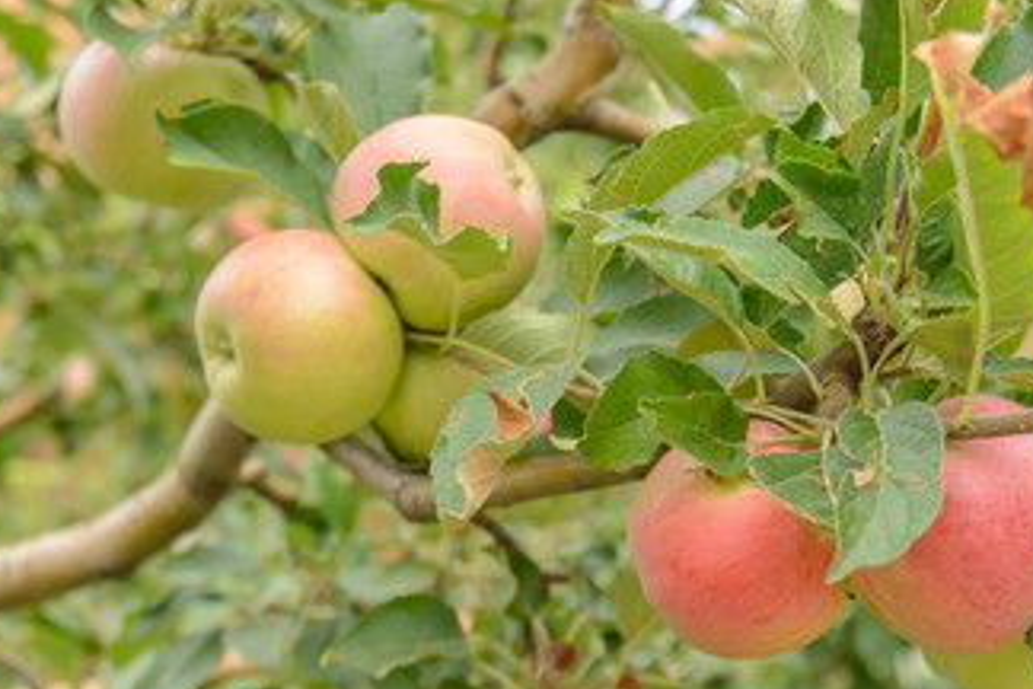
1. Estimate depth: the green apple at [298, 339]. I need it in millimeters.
The green apple at [298, 339] sits about 659 millimeters away.
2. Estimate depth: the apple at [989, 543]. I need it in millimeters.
The apple at [989, 543] sits about 581 millimeters away.
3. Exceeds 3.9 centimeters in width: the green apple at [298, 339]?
Yes
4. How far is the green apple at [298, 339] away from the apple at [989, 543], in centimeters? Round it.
Around 24 centimeters, point to point.
